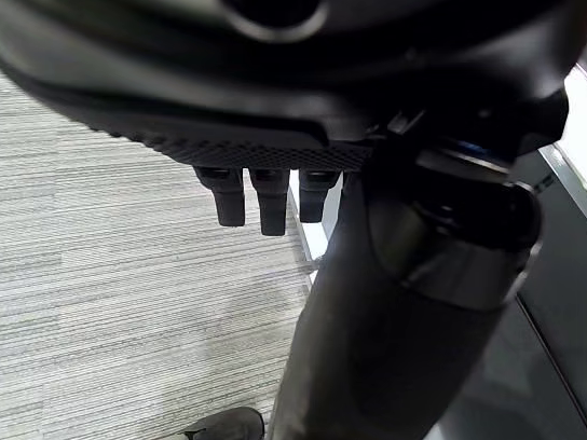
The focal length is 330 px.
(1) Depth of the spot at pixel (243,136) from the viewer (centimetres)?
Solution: Approximately 6.7 centimetres.
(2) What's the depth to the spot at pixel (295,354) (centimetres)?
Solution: Approximately 8.8 centimetres.
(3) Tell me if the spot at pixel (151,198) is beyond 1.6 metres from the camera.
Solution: No.
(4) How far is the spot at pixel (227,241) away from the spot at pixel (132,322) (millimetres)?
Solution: Approximately 223 millimetres.
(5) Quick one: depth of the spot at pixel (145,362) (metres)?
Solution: Approximately 0.557 metres.
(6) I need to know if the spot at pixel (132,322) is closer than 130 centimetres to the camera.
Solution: Yes.
